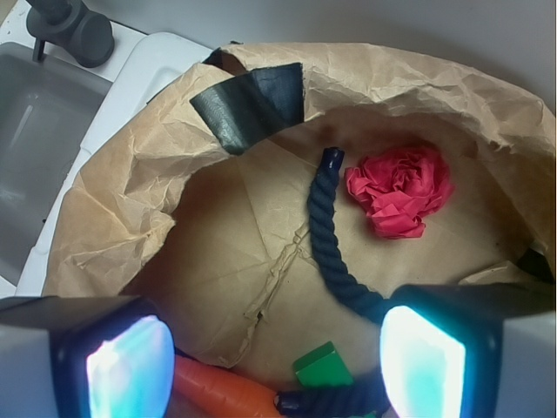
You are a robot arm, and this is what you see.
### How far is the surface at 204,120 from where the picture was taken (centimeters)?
roughly 9.0 cm

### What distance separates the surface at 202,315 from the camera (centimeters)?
roughly 18.9 cm

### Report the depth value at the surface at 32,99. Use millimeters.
roughly 284 mm

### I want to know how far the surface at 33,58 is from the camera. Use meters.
roughly 0.220 m

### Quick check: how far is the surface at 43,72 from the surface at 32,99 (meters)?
roughly 0.069 m

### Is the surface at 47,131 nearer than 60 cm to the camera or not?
yes

